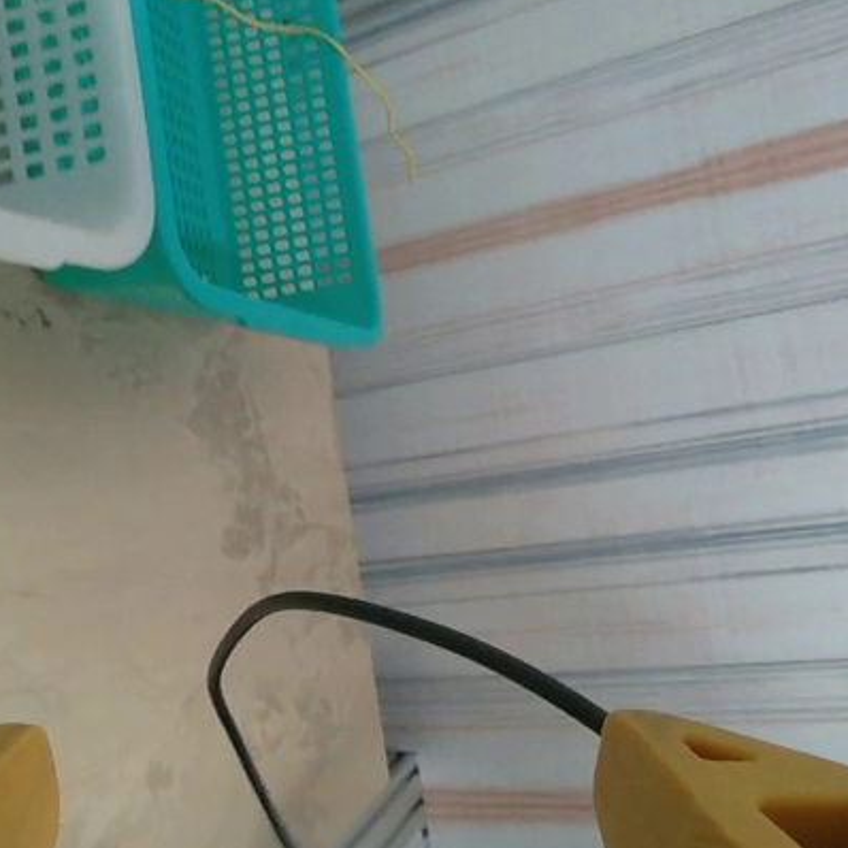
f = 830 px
Query: How far left or right of the fingertips is the white basket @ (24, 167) in millimeters?
Result: Left 123 mm.
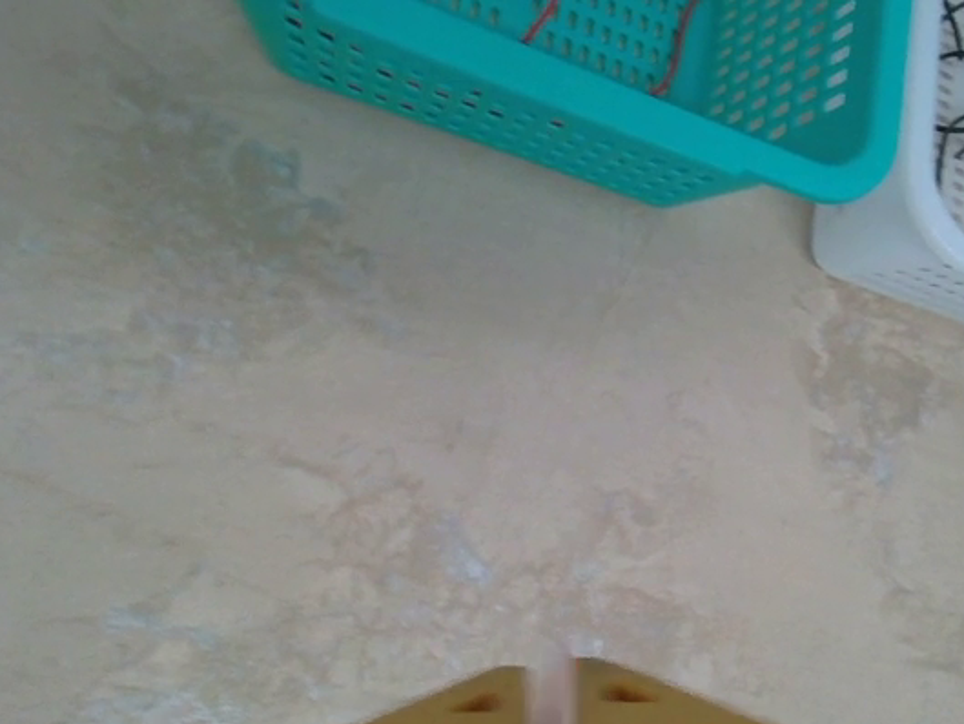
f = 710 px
Query: How far left or right of the fingertips is the white basket @ (924, 247) in millimeters?
Result: Right 144 mm.
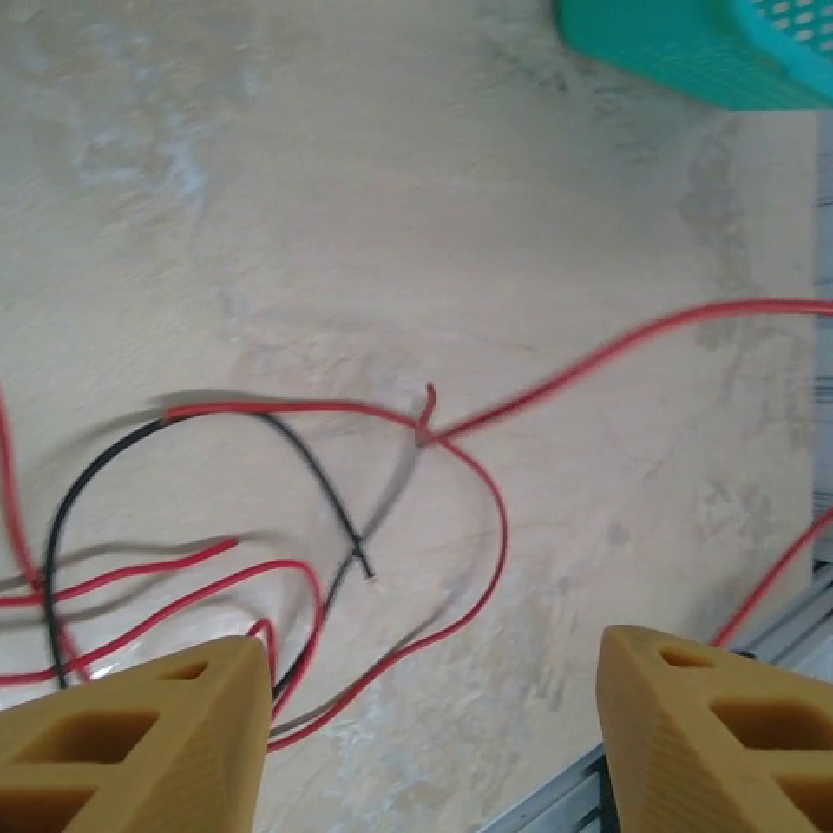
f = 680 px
Query: How far left or right of the fingertips is the teal basket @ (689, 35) in millimeters?
Result: Right 113 mm.
